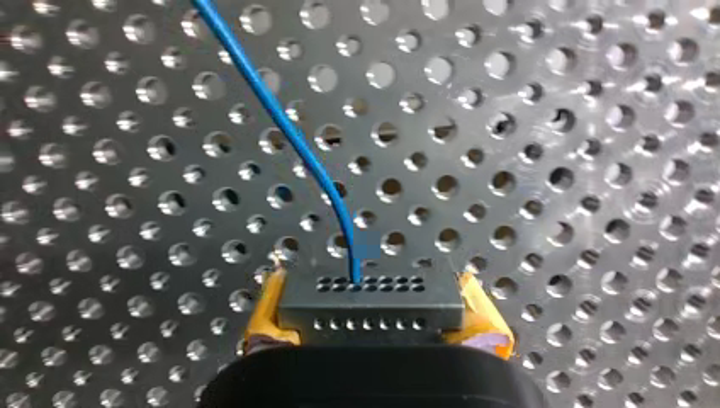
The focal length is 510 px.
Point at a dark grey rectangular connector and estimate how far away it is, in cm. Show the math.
Position in the image: (396, 310)
Edges: (279, 307), (462, 307)
Size in pixels = 462 - 279 = 183 px
True size ~ 4.2 cm
Depth = focal length * true size / size in pixels = 510 * 4.2 / 183 = 11.7 cm
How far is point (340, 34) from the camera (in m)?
0.17
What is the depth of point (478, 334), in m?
0.12
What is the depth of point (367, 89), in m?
0.18
